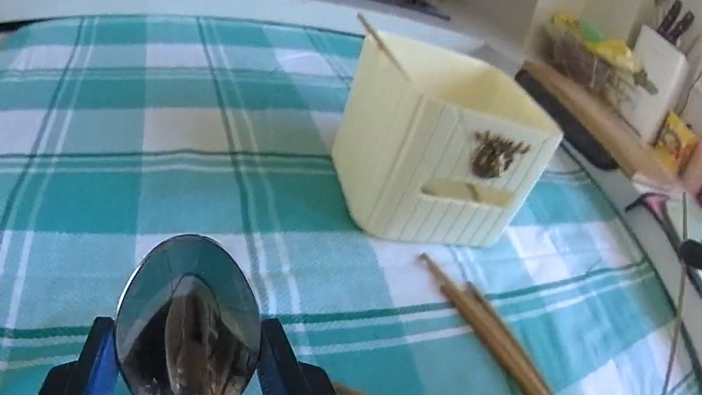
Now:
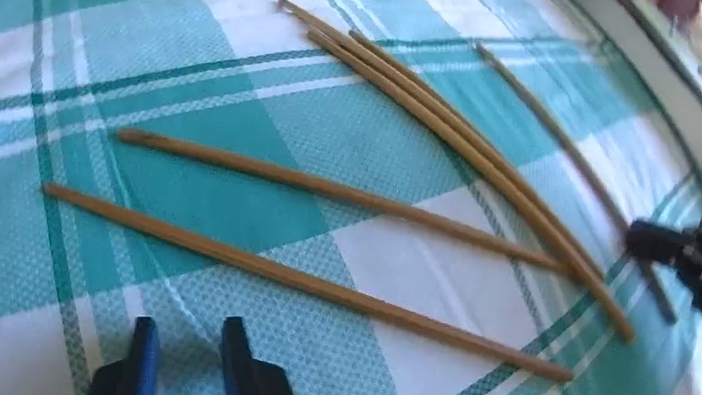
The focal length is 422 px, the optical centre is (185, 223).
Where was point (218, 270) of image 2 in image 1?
out of view
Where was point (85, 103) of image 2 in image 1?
[298, 330]
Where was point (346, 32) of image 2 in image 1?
[462, 286]
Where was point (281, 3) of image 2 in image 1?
[423, 257]
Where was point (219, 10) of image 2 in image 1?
[382, 257]
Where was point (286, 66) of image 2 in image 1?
[425, 318]
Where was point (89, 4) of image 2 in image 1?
[289, 228]
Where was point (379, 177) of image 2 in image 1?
out of view
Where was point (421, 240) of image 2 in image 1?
out of view
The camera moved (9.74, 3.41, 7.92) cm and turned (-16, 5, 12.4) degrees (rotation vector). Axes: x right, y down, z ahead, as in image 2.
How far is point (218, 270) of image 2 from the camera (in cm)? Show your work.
In image 1: out of view, so can't triangulate
Depth ≈ 14.2 cm
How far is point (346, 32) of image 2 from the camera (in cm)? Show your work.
In image 1: (462, 286)
Lens distortion: too large to triangulate
Depth ≈ 21.0 cm
